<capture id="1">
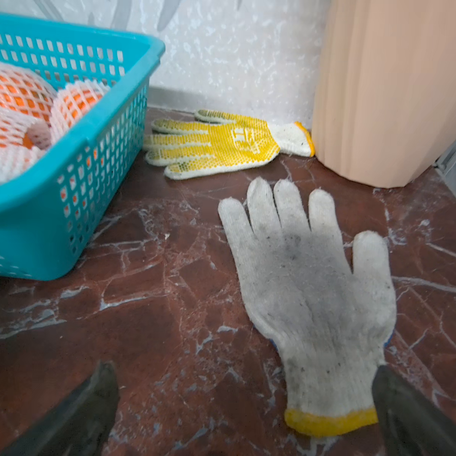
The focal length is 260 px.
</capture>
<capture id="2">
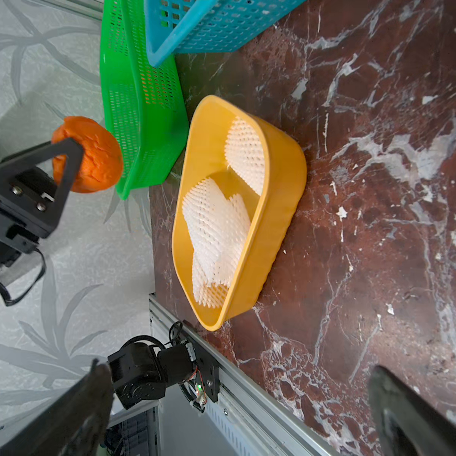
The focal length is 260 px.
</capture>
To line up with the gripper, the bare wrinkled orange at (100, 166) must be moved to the right in this image.
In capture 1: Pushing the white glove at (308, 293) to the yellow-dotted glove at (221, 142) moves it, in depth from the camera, farther
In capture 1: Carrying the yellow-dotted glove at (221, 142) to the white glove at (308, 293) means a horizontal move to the right in the frame.
